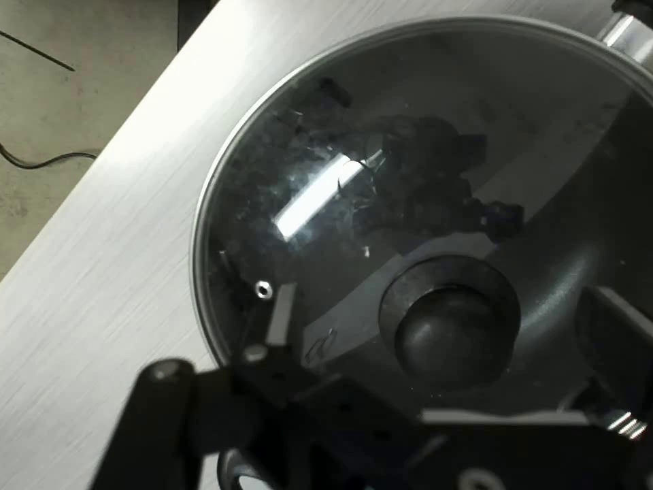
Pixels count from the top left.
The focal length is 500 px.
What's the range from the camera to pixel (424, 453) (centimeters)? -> Roughly 7.9 centimeters
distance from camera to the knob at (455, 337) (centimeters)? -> Roughly 20.3 centimeters
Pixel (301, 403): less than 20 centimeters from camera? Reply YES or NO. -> YES
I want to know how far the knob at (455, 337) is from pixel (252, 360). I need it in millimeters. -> Roughly 114 millimeters
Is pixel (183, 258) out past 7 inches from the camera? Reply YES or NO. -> YES
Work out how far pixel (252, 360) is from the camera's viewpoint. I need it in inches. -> Roughly 4.4 inches
